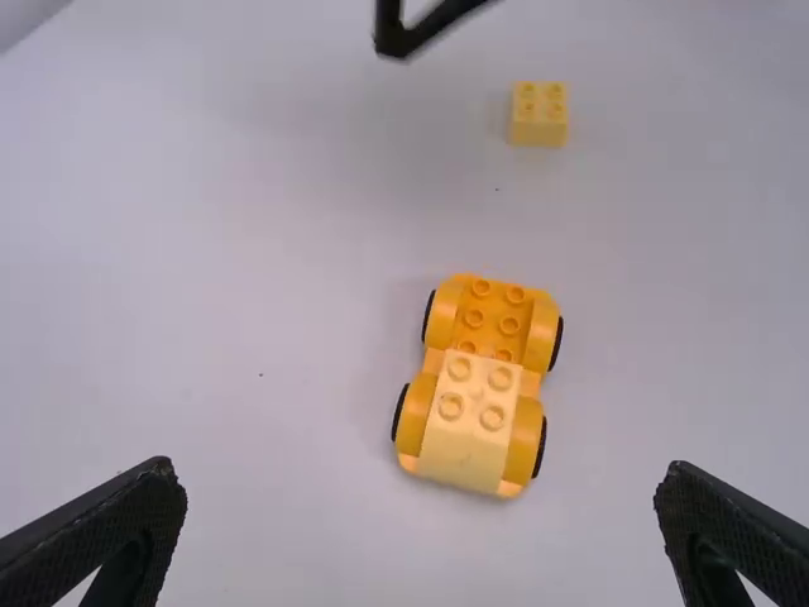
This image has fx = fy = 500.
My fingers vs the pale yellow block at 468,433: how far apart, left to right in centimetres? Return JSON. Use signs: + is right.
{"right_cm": 1.9}
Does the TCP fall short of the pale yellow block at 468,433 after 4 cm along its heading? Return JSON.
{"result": true}
